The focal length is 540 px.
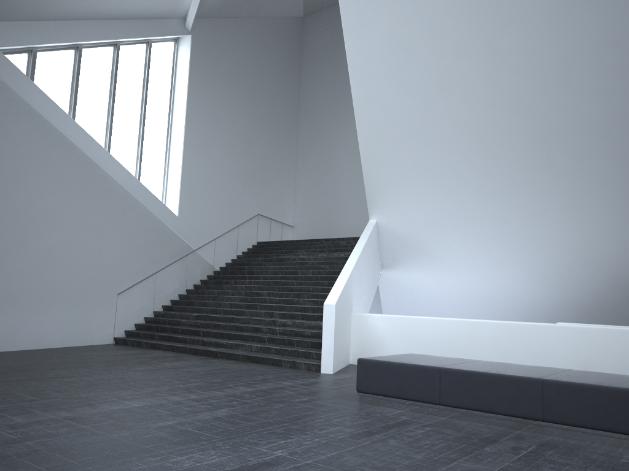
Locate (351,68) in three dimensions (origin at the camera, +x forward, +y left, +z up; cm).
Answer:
(1218, -82, 374)

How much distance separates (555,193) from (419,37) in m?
4.26

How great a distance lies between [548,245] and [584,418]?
7664mm

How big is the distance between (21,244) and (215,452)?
29.6ft

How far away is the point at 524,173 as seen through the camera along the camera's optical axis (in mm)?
11400

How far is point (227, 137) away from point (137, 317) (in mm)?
7489

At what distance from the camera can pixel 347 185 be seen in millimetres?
23033

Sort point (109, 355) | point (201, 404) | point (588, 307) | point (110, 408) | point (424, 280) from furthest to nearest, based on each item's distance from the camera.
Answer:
point (424, 280) → point (588, 307) → point (109, 355) → point (201, 404) → point (110, 408)

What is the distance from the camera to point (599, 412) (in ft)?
17.6

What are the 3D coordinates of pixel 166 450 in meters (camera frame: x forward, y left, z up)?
(4.47, 1.21, -1.77)

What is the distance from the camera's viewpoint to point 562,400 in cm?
558

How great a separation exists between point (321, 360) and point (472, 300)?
7343 mm

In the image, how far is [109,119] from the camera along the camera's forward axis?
1465 centimetres

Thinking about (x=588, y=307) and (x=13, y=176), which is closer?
(x=13, y=176)

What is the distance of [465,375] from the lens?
6.22 meters

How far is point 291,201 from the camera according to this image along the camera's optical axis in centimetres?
2448

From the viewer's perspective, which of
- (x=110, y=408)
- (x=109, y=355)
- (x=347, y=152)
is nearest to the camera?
(x=110, y=408)

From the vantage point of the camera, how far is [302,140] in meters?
24.9

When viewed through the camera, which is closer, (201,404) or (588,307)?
(201,404)

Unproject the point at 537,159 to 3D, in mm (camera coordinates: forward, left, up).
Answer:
(10962, -4493, 1527)

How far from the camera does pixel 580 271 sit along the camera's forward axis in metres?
12.4

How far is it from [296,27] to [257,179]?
8.42 m
